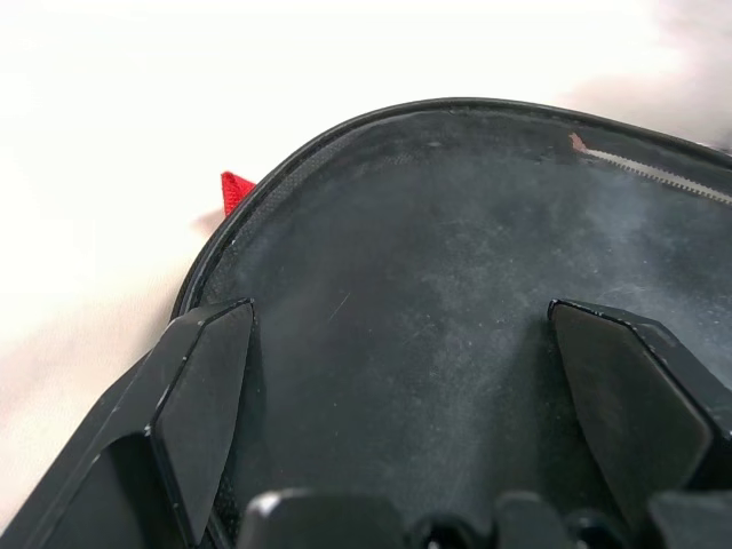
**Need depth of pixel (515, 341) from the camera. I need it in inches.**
4.0

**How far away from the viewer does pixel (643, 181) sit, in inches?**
5.1

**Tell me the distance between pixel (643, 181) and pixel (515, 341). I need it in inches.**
2.7

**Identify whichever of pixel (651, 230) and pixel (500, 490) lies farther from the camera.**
pixel (651, 230)

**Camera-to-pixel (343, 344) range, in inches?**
3.9

